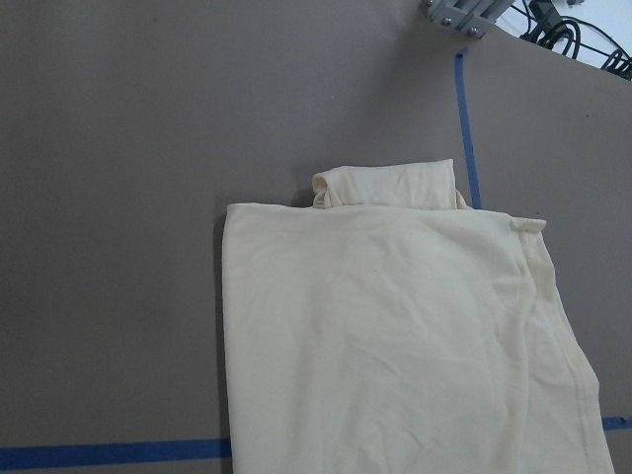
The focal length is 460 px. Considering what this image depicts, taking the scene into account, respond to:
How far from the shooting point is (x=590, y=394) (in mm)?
378

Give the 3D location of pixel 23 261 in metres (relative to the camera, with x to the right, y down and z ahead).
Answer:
(-0.159, 0.012, 0.249)

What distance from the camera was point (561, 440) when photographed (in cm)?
35.4

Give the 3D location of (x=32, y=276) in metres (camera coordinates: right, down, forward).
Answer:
(-0.154, 0.020, 0.248)

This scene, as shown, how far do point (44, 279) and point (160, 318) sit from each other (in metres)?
0.064

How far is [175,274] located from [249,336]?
5.9cm

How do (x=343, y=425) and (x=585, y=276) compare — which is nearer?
(x=343, y=425)

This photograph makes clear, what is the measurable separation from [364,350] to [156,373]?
0.440 ft

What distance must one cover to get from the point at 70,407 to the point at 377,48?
361 mm

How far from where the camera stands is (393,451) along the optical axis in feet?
0.957

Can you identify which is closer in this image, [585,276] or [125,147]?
[125,147]

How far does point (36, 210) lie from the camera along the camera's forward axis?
259 mm

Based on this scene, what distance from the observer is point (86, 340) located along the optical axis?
0.249 m

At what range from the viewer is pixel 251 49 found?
14.02 inches

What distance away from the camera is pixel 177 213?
0.292 m

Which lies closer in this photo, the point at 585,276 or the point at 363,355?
the point at 363,355

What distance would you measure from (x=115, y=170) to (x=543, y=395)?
0.355m

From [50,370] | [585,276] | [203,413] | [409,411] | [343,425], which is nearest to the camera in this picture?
[50,370]

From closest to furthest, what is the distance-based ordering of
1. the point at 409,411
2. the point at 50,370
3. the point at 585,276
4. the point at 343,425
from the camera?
the point at 50,370, the point at 343,425, the point at 409,411, the point at 585,276

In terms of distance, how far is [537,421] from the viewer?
35.1cm

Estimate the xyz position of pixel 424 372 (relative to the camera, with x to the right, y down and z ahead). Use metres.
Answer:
(0.076, 0.094, 0.324)

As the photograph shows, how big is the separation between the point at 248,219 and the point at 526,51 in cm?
39.6

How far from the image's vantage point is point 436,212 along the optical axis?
0.363 metres
